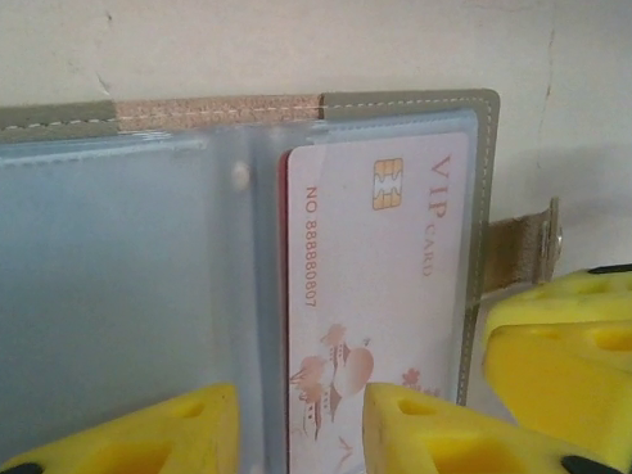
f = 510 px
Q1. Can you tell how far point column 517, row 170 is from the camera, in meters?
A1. Maybe 0.16 meters.

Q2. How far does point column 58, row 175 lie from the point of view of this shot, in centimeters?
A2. Somewhere near 8 centimeters.

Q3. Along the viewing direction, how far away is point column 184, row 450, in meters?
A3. Estimated at 0.07 meters.

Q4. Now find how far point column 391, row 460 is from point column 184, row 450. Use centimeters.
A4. roughly 3 centimeters

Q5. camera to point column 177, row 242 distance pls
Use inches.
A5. The depth is 4 inches.

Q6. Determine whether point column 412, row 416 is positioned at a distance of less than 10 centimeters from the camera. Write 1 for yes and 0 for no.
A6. 1

